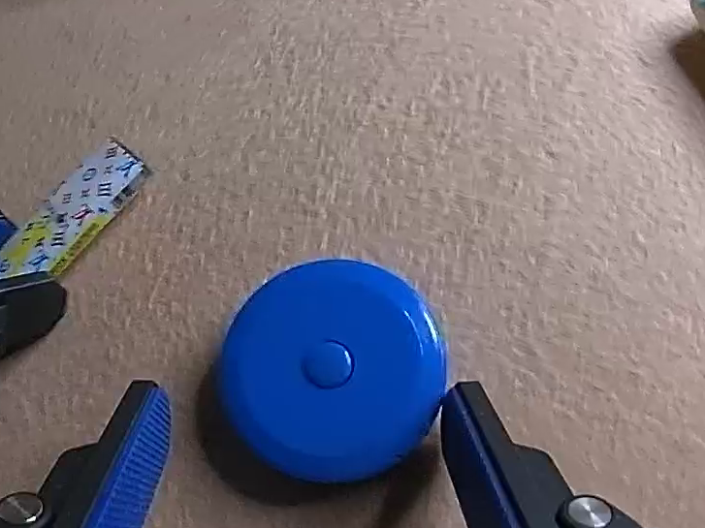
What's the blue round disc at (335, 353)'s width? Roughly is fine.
5 centimetres.

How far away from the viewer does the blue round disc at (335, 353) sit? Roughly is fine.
12 centimetres.

